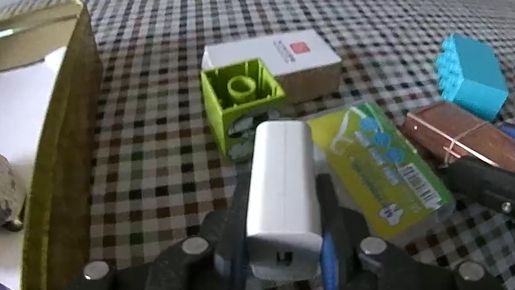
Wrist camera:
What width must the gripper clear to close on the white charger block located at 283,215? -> 2.0 centimeters
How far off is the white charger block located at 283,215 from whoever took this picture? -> Depth: 8.8 centimeters.
